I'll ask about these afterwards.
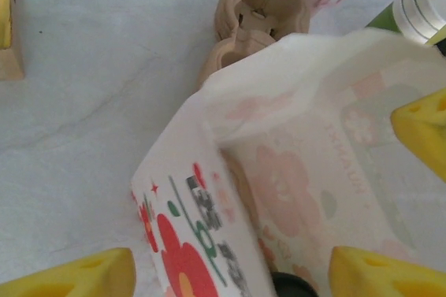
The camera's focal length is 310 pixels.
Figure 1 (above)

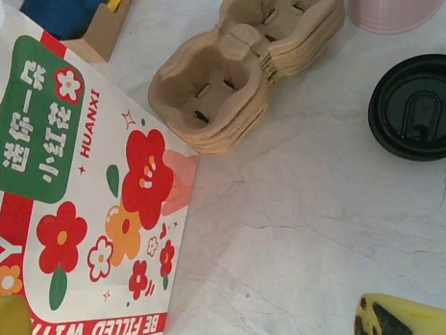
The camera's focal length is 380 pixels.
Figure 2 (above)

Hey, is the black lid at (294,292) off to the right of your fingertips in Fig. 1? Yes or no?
Yes
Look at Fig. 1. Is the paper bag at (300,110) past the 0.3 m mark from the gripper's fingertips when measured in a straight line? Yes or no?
No
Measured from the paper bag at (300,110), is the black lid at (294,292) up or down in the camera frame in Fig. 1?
down
